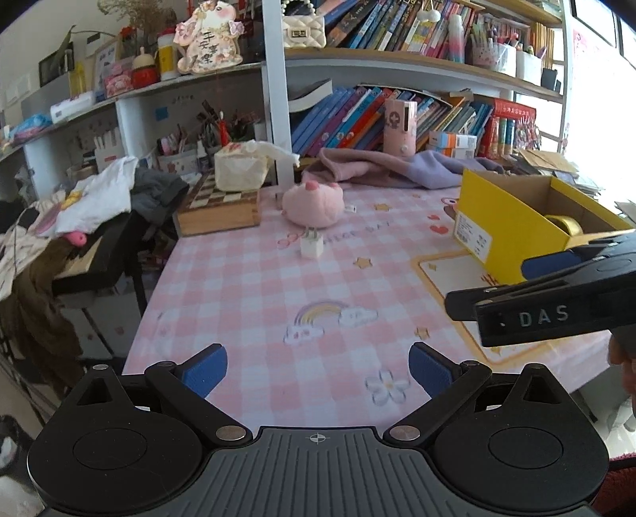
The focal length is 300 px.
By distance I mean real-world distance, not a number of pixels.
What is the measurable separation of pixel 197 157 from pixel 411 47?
67.0 centimetres

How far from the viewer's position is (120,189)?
50.0 cm

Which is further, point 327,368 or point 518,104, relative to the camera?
point 518,104

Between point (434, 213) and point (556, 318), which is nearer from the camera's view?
point (556, 318)

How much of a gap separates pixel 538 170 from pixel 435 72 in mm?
396

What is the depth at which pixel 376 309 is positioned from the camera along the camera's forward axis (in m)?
0.332

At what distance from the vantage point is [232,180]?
1.662 ft

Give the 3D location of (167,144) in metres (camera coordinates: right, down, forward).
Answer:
(-0.436, -0.372, 0.714)

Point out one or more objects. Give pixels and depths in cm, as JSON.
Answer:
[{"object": "wooden chessboard box", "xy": [218, 209], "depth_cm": 48.2}, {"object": "tissue pack", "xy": [240, 169], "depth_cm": 49.7}, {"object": "pink-purple cloth", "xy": [397, 169], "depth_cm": 62.0}, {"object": "pink plush pig", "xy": [313, 203], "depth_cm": 44.5}, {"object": "yellow cardboard box", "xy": [505, 222], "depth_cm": 32.8}, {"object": "white plug charger", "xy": [312, 245], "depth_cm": 40.9}]

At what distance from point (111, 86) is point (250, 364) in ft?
2.601

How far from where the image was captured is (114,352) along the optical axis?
3.296ft

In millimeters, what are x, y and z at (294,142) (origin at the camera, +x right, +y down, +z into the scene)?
(-66, -343, 721)

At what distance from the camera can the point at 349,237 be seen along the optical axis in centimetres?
46.7

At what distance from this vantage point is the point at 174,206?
0.616 metres

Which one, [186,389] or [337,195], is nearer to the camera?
[186,389]

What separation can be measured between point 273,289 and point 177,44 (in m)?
0.574

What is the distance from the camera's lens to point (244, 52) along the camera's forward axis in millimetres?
547

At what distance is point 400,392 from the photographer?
0.241 m
